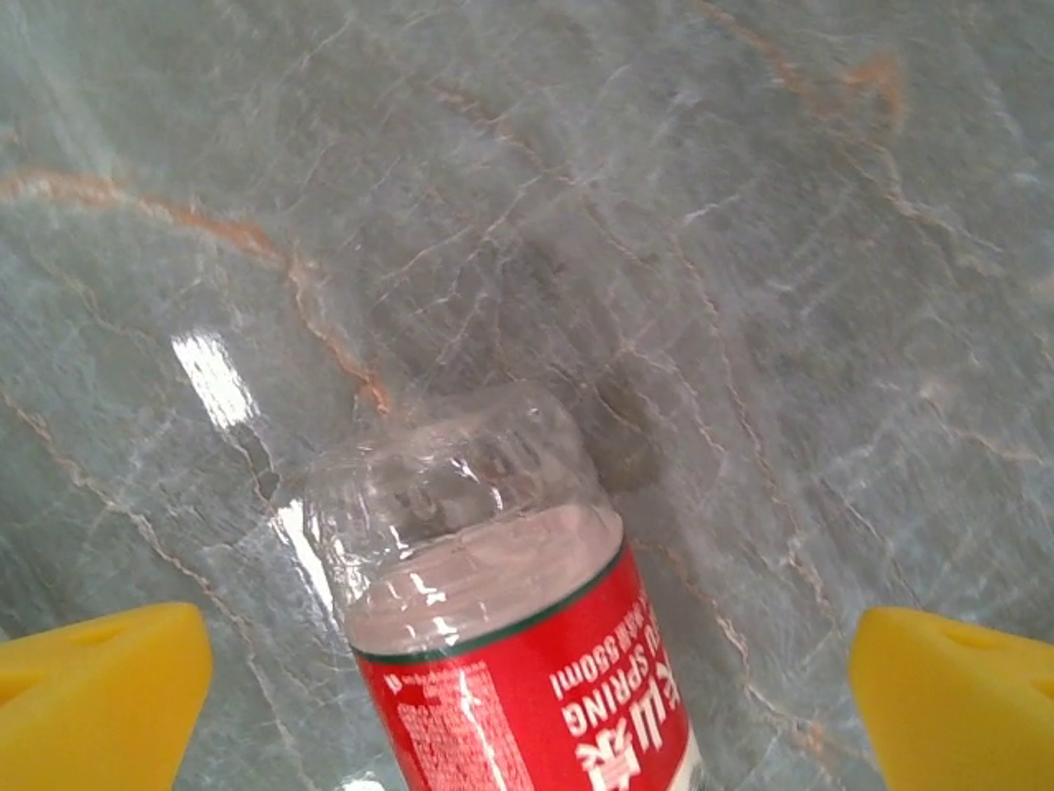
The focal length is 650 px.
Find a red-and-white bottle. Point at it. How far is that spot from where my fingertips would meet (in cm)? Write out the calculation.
Where the fingertips would meet: pixel (527, 636), depth ≈ 9.4 cm
Red-and-white bottle: pixel (466, 534), depth ≈ 12.8 cm
Ahead = object depth - fingertip depth = 12.8 - 9.4 = 3.4 cm
Right of the fingertips ≈ -1.1 cm
Down from the fingertips ≈ -0.8 cm
Total distance = sqrt(ahead^2 + right^2 + down^2) = sqrt(3.4^2 + (-1.1)^2 + (-0.8)^2) = 3.7 cm
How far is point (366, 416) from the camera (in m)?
0.170
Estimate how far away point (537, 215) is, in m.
0.163
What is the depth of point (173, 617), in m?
0.086
